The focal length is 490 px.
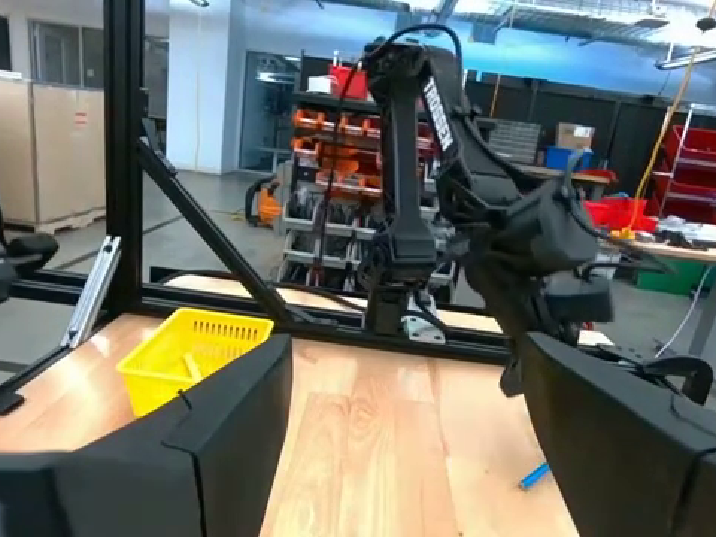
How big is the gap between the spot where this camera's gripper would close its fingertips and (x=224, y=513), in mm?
54

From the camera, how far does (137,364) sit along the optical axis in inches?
17.60

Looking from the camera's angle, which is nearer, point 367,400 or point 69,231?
point 367,400

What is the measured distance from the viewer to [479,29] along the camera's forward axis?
454.1 centimetres

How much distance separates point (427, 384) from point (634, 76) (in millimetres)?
5057

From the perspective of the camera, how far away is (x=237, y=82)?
4.884 metres

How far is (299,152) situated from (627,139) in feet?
11.046

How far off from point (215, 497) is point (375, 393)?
1.619 ft

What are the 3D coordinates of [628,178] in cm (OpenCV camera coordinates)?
(241.7, -80.4, 425.9)

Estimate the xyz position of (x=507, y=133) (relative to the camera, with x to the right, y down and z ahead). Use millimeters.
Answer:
(1161, -1044, 3713)

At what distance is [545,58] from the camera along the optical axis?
450.4cm

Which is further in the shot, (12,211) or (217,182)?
(217,182)

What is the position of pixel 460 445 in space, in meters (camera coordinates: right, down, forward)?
(0.101, 0.174, 0.471)

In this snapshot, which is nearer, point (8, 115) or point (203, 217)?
point (203, 217)

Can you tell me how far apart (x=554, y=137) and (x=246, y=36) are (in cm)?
310.8

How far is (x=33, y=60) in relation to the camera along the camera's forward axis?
419.3 cm

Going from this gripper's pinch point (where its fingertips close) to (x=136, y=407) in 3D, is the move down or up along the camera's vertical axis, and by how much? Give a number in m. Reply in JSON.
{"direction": "down", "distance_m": 0.107}

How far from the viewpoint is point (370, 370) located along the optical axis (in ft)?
1.941

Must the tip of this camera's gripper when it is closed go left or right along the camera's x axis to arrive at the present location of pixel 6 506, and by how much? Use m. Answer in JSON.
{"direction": "left", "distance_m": 0.037}

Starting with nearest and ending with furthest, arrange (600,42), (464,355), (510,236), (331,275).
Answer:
(510,236) < (464,355) < (331,275) < (600,42)

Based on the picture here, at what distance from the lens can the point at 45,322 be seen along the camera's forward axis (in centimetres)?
233.1

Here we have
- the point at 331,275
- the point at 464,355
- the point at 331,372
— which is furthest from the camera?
the point at 331,275

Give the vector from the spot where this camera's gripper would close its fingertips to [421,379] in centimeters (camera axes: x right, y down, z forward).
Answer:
(6.6, 11.6, 47.5)

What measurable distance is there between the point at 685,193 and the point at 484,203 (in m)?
4.178

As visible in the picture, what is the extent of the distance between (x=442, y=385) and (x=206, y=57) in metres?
5.065

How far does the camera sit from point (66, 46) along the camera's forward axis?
14.014 ft

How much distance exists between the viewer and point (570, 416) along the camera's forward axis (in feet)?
0.273
